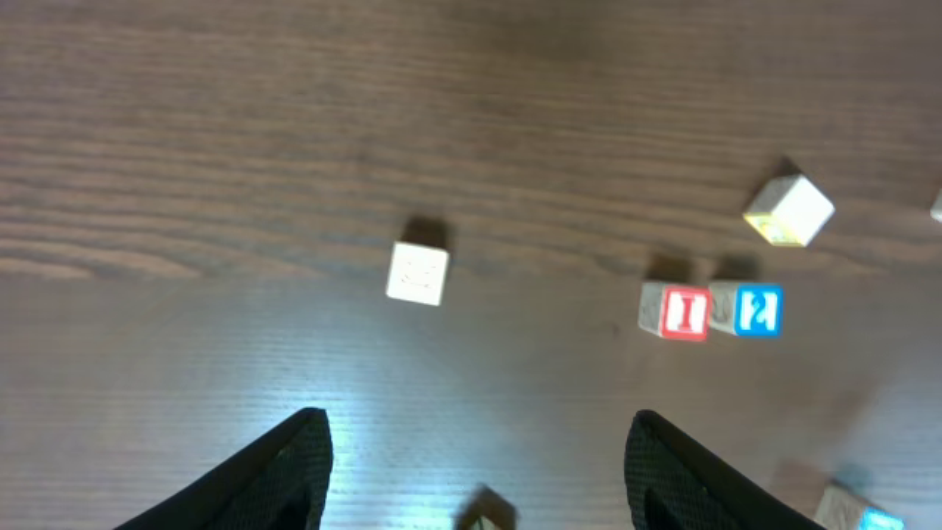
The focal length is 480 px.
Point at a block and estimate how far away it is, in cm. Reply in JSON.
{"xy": [789, 212], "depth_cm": 28.2}
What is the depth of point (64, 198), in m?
0.27
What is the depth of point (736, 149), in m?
0.31
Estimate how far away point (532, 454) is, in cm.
31.0
